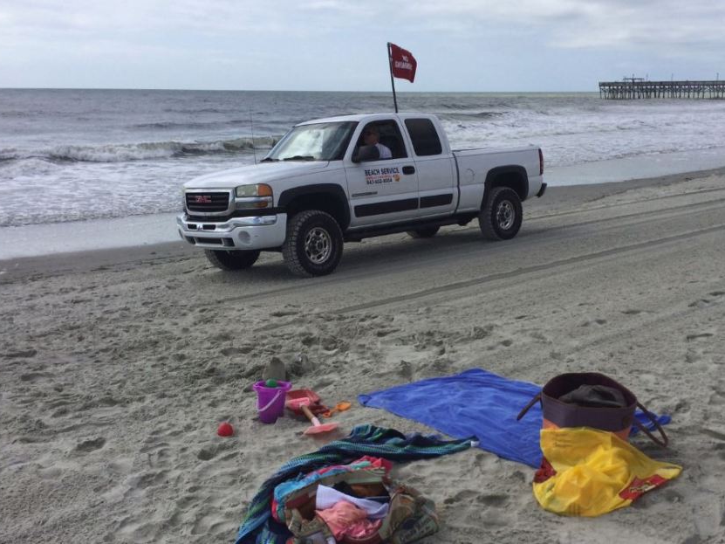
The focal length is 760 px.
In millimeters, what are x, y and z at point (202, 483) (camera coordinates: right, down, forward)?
(-841, 1112, 3968)

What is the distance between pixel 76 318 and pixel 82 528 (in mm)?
4198

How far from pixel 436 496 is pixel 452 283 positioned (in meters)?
4.83

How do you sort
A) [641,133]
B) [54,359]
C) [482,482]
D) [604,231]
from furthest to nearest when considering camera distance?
[641,133] → [604,231] → [54,359] → [482,482]

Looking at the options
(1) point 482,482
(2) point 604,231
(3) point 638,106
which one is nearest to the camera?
(1) point 482,482

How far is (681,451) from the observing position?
4125 mm

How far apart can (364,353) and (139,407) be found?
1830mm

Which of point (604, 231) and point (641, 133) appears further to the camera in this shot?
point (641, 133)

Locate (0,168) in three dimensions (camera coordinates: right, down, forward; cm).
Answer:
(-1096, -312, 2272)

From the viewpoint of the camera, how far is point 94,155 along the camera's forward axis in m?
27.6

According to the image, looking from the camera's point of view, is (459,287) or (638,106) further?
(638,106)

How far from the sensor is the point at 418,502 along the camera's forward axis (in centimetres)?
339

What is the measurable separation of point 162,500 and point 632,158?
81.2 feet

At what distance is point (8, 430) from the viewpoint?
186 inches

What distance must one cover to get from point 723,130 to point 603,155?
1507 cm

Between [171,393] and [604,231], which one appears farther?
[604,231]

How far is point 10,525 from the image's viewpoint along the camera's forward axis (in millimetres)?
3632

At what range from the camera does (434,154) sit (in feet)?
33.4

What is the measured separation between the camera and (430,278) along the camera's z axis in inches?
346

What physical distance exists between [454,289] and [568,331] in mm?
1955

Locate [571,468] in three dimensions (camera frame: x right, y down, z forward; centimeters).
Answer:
(103, 96, 372)

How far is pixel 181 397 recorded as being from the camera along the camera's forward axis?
5.24 m

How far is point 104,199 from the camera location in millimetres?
16924
